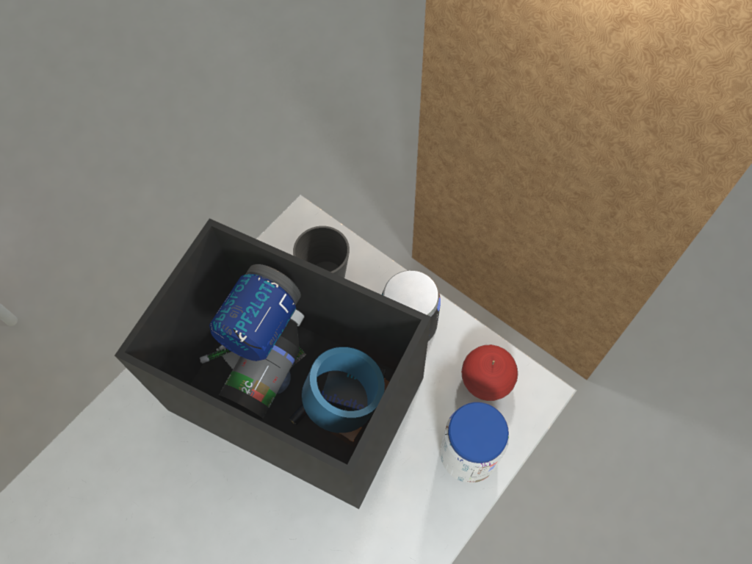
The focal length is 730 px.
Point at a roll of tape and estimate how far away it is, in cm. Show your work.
Position in the image: (355, 369)
Opposite edges: (323, 428), (361, 352)
Size in the image = √((361 − 323)² + (428 − 352)²) = 85 px
True size ≈ 10.2 cm
Distance from the camera = focal length × true size ÷ size in the image = 730 × 10.2 ÷ 85 = 87.6 cm
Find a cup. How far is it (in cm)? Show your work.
Position in the image: (324, 249)
Opposite edges: (299, 235), (348, 257)
Size in the image = √((348 − 299)² + (257 − 235)²) = 54 px
True size ≈ 7.9 cm
Distance from the camera = focal length × true size ÷ size in the image = 730 × 7.9 ÷ 54 = 106.8 cm
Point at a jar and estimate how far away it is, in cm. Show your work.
Position in the image: (474, 442)
Opposite edges: (445, 428), (502, 456)
Size in the image = √((502 − 445)² + (456 − 428)²) = 64 px
True size ≈ 7.3 cm
Distance from the camera = focal length × true size ÷ size in the image = 730 × 7.3 ÷ 64 = 83.3 cm
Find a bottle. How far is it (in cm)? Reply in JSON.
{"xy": [263, 374], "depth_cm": 88.6}
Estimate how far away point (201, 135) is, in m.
2.117
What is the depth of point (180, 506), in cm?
95.8
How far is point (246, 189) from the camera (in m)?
2.031
